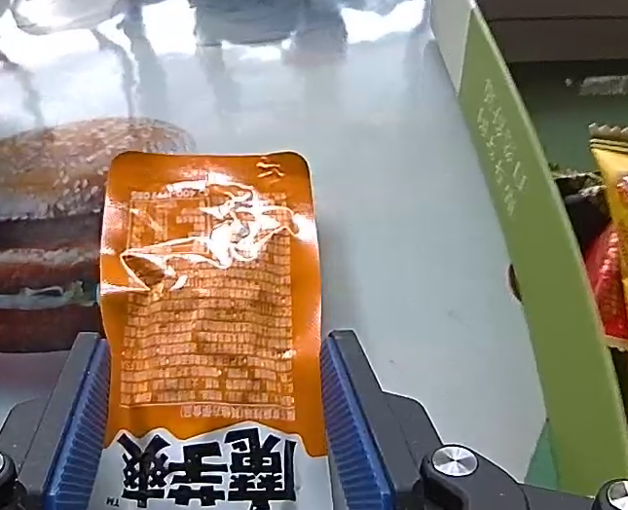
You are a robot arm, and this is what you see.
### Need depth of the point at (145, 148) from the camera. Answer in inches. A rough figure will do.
7

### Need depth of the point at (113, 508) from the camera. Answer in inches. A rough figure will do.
4

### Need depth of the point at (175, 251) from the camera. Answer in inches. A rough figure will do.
5

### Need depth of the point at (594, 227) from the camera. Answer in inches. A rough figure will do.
5

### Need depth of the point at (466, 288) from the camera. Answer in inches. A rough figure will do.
6

